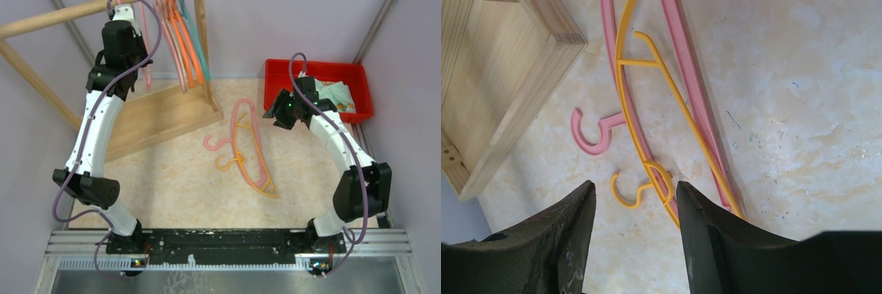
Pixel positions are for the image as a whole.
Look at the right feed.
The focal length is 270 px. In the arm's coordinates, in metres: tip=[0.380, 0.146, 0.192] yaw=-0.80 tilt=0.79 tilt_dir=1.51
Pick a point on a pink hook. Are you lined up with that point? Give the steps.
Pink hook: at (604, 138)
Where the gripper would land if it went straight down: (729, 127)
Offset right in the picture ≈ -0.176 m
Offset up in the picture ≈ -0.042 m
Picture right, in the arm's axes = (cos(yaw), sin(yaw)) = (cos(-0.80), sin(-0.80)) = (0.697, -0.717)
Picture up, in the arm's axes = (-sin(yaw), cos(yaw)) = (0.717, 0.697)
Move = offset right × picture right + offset up × picture up = -0.176 × (0.697, -0.717) + (-0.042) × (0.717, 0.697) = (-0.153, 0.097) m
Goal = tip + move = (0.380, 0.146) + (-0.153, 0.097) = (0.227, 0.243) m
Distance to move = √((-0.153)² + 0.097²) = 0.181 m
Lined up (within 0.02 m)? 0.181 ≥ 0.02, so no
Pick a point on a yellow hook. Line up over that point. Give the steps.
Yellow hook: at (631, 206)
Where the gripper would land if it went straight down: (729, 127)
Offset right in the picture ≈ -0.130 m
Offset up in the picture ≈ -0.140 m
Picture right, in the arm's axes = (cos(yaw), sin(yaw)) = (cos(-0.80), sin(-0.80)) = (0.697, -0.717)
Picture up, in the arm's axes = (-sin(yaw), cos(yaw)) = (0.717, 0.697)
Move = offset right × picture right + offset up × picture up = -0.130 × (0.697, -0.717) + (-0.140) × (0.717, 0.697) = (-0.191, -0.004) m
Goal = tip + move = (0.380, 0.146) + (-0.191, -0.004) = (0.189, 0.142) m
Distance to move = √((-0.191)² + (-0.004)²) = 0.191 m
Lined up to begin with (within 0.02 m)? 0.191 ≥ 0.02, so no
